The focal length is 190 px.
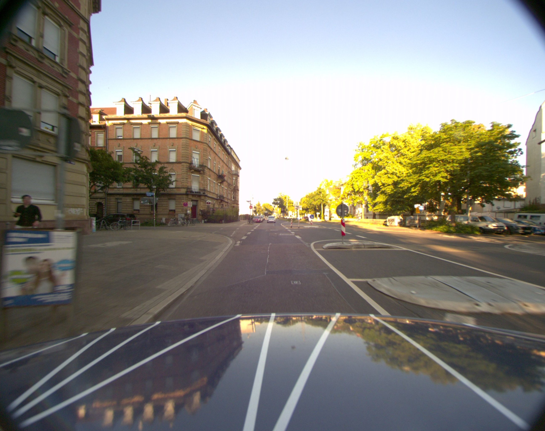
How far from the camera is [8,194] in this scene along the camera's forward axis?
26.2ft

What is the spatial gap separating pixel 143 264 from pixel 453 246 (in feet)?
46.0

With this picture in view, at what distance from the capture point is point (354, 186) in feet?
129

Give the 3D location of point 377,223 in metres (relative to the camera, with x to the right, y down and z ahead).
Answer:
(18.62, 1.05, 34.27)

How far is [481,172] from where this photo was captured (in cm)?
1704

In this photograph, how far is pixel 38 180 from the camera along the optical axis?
906cm

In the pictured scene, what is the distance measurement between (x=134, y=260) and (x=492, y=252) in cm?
1440

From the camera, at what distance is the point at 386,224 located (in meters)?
31.4

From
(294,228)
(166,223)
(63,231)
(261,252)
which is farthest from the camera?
(166,223)

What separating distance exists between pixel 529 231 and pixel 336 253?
24.2 m

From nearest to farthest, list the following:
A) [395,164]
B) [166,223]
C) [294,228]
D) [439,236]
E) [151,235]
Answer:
[151,235] < [439,236] < [294,228] < [166,223] < [395,164]

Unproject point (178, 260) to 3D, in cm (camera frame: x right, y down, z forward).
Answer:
(-330, 148, 666)

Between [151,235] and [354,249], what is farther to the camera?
[151,235]

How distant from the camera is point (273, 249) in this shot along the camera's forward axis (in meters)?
9.21

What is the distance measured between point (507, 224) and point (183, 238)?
29.8 m

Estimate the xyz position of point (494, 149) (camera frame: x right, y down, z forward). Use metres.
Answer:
(18.94, -5.83, 16.41)

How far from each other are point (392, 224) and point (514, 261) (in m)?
23.6

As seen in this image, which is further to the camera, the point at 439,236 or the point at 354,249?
the point at 439,236

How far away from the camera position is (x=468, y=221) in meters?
20.3

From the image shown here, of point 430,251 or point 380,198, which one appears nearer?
point 430,251

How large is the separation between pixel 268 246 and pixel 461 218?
24.3m

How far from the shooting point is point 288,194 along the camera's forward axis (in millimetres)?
79680

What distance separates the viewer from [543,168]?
30693 millimetres
